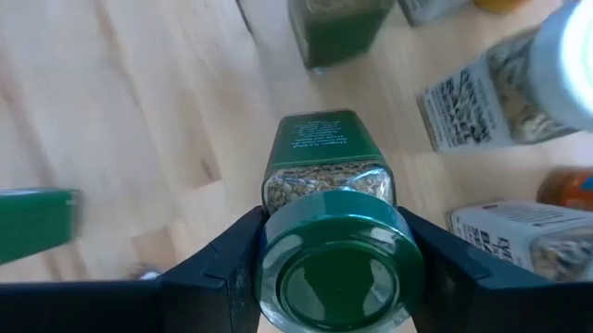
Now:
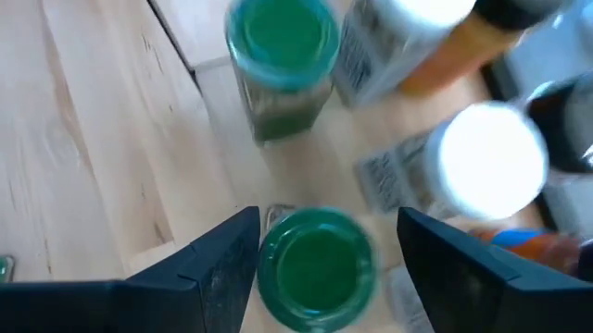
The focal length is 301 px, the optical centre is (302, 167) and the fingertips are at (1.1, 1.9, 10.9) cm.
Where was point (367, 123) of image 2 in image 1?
[435, 43]
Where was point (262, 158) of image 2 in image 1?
[313, 87]
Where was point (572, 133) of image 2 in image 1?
out of view
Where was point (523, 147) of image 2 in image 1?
out of view
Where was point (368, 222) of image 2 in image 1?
[431, 160]
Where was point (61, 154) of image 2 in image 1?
[112, 95]
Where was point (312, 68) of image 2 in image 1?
out of view
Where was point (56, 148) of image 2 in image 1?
[107, 87]
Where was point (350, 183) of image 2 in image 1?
[413, 115]
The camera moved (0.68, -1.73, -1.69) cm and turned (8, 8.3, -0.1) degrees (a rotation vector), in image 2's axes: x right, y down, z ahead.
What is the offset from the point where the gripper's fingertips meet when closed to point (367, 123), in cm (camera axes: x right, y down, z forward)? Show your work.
In image 1: (435, 43)
Lens distortion: small
Without the rotation = (435, 43) rotated by (-8, -8.3, 0.1) degrees = (381, 95)
Shift in y = 95 - 123 = -28 px
Pixels from centre = 95 - 167 = -72 px
Depth = (focal length × move down - pixels from centre × move ahead) / shift = (301 × (-1.73) - (-72) × (-1.69)) / (-28) = (-520.73 - 121.68) / (-28) = -642.41 / (-28) = 22.9 cm
Right of the camera = (x - centre x) × depth / focal length = (367 - 302) × 22.9 / 301 = 4.9 cm
Down from the camera = (y - centre y) × depth / focal length = (123 - 167) × 22.9 / 301 = -3.3 cm
Offset = (right, down, depth) - fingertips = (4.9, -3.3, 22.9) - (1.1, 1.9, 10.9) = (3.8, -5.2, 12.0) cm
Between the fingers? no
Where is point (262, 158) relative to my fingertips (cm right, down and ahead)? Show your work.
In image 1: (313, 87)
Lens distortion: small
Without the rotation = (313, 87) rotated by (-8, -8.3, 0.1) degrees = (270, 130)
Shift in y = 130 - 158 = -28 px
Pixels from centre = 130 - 167 = -37 px
Depth = (focal length × move down - pixels from centre × move ahead) / shift = (301 × (-1.73) - (-37) × (-1.69)) / (-28) = (-520.73 - 62.53) / (-28) = -583.26 / (-28) = 20.8 cm
Right of the camera = (x - centre x) × depth / focal length = (262 - 302) × 20.8 / 301 = -2.8 cm
Down from the camera = (y - centre y) × depth / focal length = (158 - 167) × 20.8 / 301 = -0.6 cm
Offset = (right, down, depth) - fingertips = (-2.8, -0.6, 20.8) - (1.1, 1.9, 10.9) = (-3.9, -2.5, 9.9) cm
Between the fingers? no
